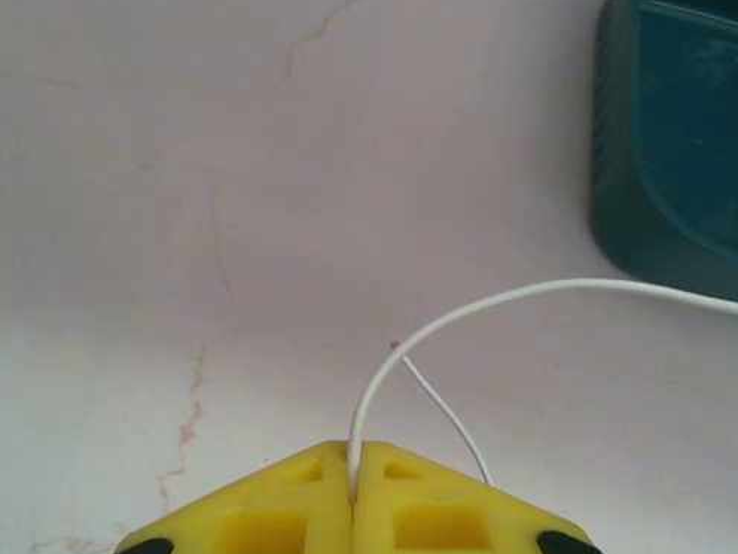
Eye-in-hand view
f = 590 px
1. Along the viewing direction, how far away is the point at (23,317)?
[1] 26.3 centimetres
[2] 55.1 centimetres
1
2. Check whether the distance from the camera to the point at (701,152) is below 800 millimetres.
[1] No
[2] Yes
2
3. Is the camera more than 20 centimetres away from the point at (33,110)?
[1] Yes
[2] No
1
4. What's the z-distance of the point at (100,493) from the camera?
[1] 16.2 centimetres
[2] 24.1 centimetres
2
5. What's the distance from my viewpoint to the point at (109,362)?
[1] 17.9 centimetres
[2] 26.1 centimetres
2
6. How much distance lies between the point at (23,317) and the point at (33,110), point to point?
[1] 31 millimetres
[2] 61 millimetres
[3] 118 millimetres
3
